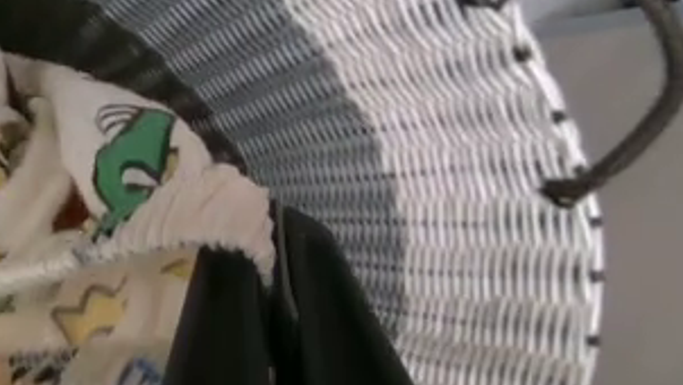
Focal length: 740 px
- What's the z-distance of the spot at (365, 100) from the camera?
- 509 mm.
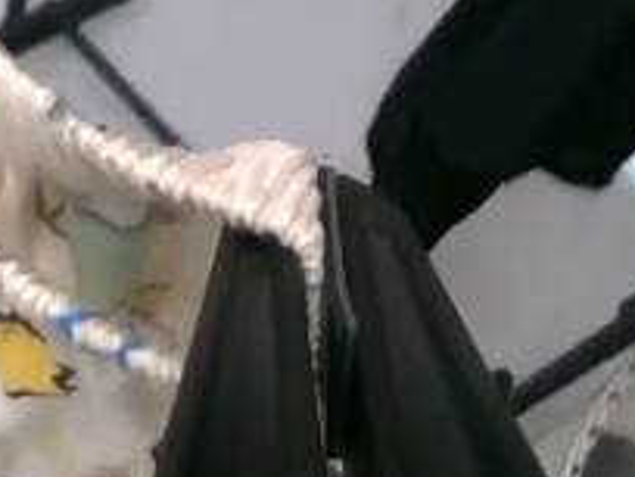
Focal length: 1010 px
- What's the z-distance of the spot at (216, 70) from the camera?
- 1347 mm.
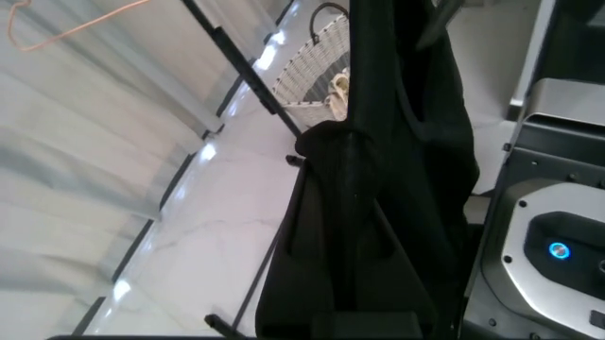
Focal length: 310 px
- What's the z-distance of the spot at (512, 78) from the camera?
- 1123 mm.
